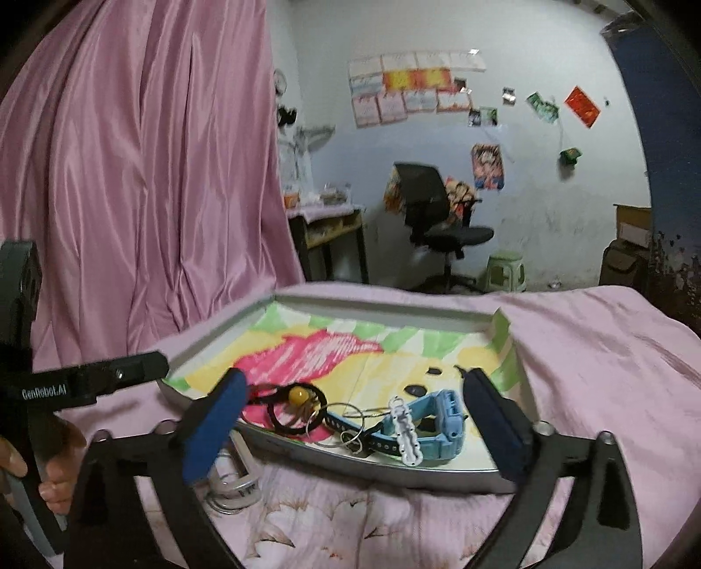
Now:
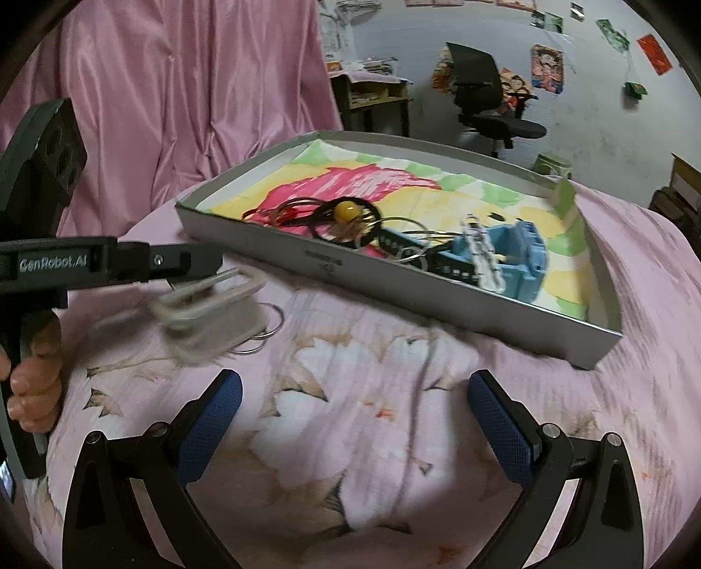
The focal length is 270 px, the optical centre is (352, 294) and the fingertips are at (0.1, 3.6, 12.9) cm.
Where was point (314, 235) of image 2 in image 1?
[272, 418]
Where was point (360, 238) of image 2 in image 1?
[309, 424]
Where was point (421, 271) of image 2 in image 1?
[355, 457]
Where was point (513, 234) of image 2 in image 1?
[435, 405]
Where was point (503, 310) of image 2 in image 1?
[424, 476]
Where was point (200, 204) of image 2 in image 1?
[175, 374]
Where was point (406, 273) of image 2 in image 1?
[343, 460]
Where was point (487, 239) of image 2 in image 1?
[410, 418]
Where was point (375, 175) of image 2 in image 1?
[325, 343]
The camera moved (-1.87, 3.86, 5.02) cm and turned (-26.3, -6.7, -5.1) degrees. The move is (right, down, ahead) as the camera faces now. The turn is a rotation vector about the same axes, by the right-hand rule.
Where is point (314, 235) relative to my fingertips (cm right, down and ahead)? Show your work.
Match in image 1: (272, 418)
Lens distortion: too large to triangulate
Depth ≈ 17.6 cm
Right of the camera ≈ -2.5 cm
Down from the camera ≈ -4.0 cm
From the fingertips = (right, down, depth) - fingertips = (-2.5, -4.0, 17.6) - (0.1, 3.6, 12.9) = (-2.6, -7.6, 4.7) cm
Would the fingertips close on that exact spot? no
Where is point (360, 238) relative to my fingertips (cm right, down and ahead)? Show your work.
Match in image 1: (309, 424)
Lens distortion: too large to triangulate
Depth ≈ 17.2 cm
Right of the camera = (x - centre x) · depth / focal length = (360 - 352) · 17.2 / 270 = 0.5 cm
Down from the camera = (y - centre y) · depth / focal length = (238 - 294) · 17.2 / 270 = -3.6 cm
From the fingertips = (right, down, depth) - fingertips = (0.5, -3.6, 17.2) - (0.1, 3.6, 12.9) = (0.4, -7.2, 4.3) cm
Would the fingertips close on that exact spot? no
